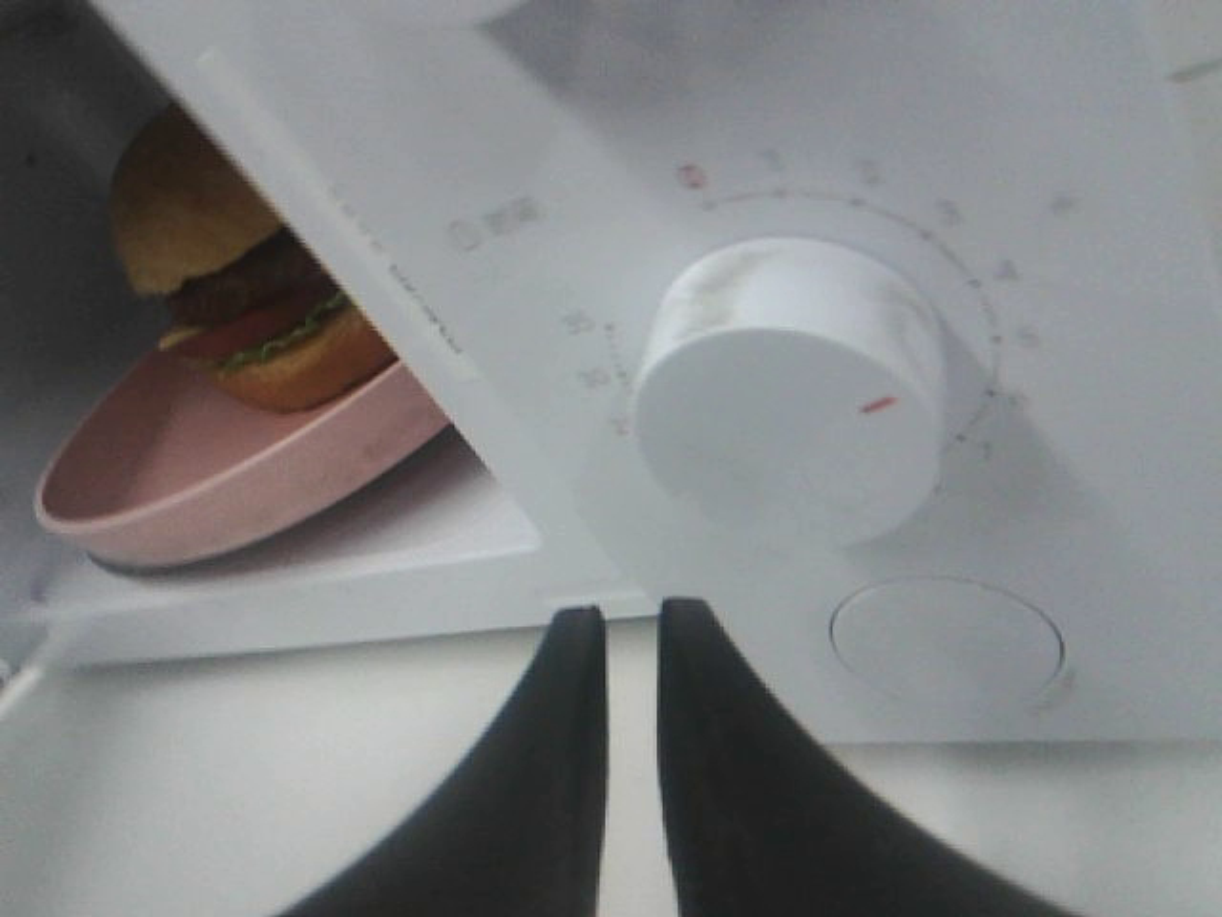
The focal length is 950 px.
- If the camera's view of one object were obstructed by the other after lining them up, which would be getting obstructed, the round button located at (957, 648) or the burger?
= the burger
- If the round button located at (957, 648) and the burger were packed into a tray keeping their left-to-right order from the photo, which end would the round button located at (957, 648) go in, right or left?
= right
- Putting the round button located at (957, 648) and the burger in a lunchbox without changing their sideways order in the image, on which side does the round button located at (957, 648) end up: right or left?
= right
- With depth measured from the camera, does `depth(the round button located at (957, 648)) < depth(the burger)` hold?
= yes
